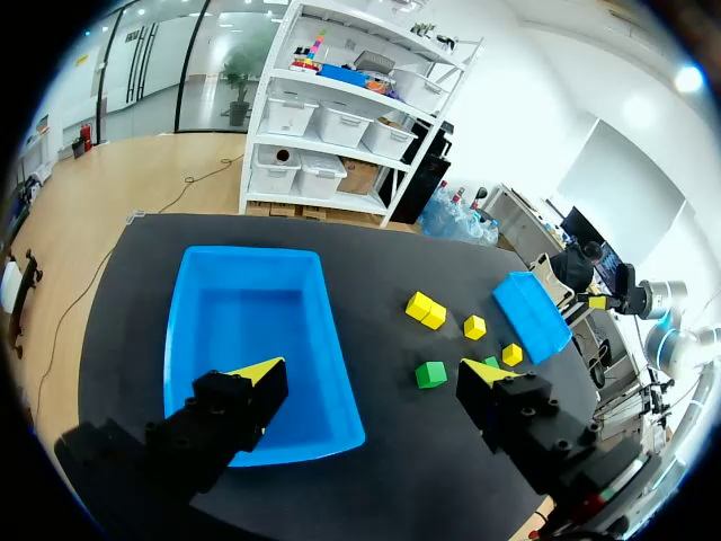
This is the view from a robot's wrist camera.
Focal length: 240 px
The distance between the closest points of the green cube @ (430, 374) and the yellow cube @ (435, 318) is 0.08 m.
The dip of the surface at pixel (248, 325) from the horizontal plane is 1°.
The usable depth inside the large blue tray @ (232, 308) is 0.07 m.
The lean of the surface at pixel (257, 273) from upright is 0°.
